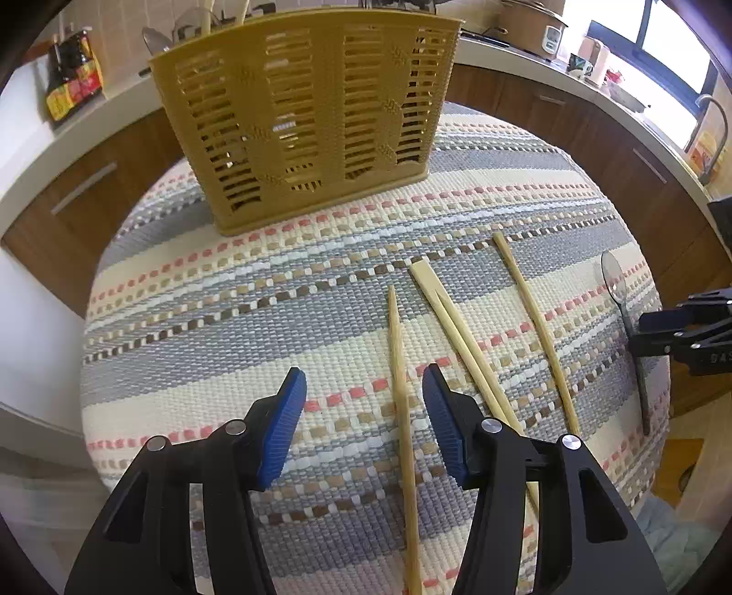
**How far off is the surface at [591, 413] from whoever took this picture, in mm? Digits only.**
140

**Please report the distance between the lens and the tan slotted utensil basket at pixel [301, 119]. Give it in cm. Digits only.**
13.8

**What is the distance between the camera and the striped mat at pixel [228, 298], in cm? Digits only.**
17.0

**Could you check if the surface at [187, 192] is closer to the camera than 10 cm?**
No.

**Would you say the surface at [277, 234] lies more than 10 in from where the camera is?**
No.

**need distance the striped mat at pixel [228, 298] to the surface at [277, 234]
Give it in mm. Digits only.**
59

